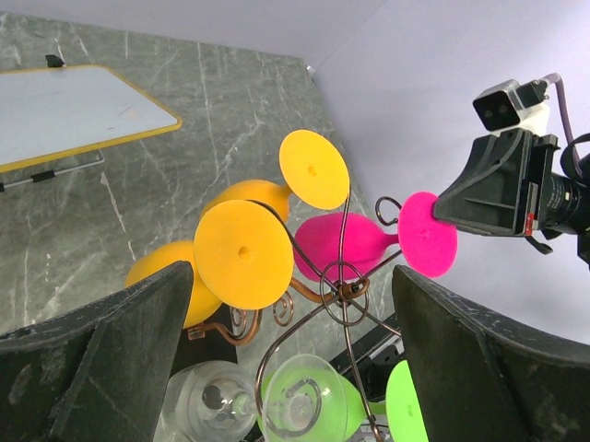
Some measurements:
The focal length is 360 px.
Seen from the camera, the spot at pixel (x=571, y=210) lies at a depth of 35 cm.
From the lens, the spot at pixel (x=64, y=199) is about 49 cm away.
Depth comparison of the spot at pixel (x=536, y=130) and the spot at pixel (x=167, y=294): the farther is the spot at pixel (x=536, y=130).
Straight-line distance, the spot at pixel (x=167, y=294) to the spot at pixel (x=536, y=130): 37 cm.
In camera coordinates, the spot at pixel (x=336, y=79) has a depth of 98 cm.
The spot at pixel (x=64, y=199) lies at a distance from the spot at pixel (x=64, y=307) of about 15 cm.
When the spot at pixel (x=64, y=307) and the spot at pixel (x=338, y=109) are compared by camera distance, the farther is the spot at pixel (x=338, y=109).
